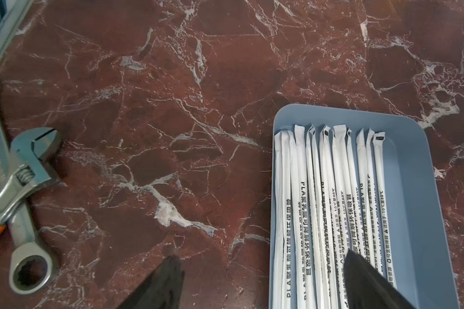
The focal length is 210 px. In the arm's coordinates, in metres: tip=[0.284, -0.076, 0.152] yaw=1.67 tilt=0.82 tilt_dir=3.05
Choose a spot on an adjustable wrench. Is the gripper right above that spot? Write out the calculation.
Adjustable wrench: at (28, 165)
Spot straight below the gripper: (239, 238)
Error right in the picture ≈ -0.204 m
Error up in the picture ≈ 0.065 m
Picture right, in the arm's axes = (cos(yaw), sin(yaw)) = (cos(1.67), sin(1.67)) = (-0.099, 0.995)
Picture up, in the arm's axes = (-sin(yaw), cos(yaw)) = (-0.995, -0.099)
Move = error right × picture right + error up × picture up = -0.204 × (-0.099, 0.995) + 0.065 × (-0.995, -0.099) = (-0.044, -0.209) m
New position = tip + move = (0.284, -0.076) + (-0.044, -0.209) = (0.240, -0.285) m
Length of the move = √((-0.044)² + (-0.209)²) = 0.214 m
Lined up (within 0.02 m)? 0.214 ≥ 0.02, so no
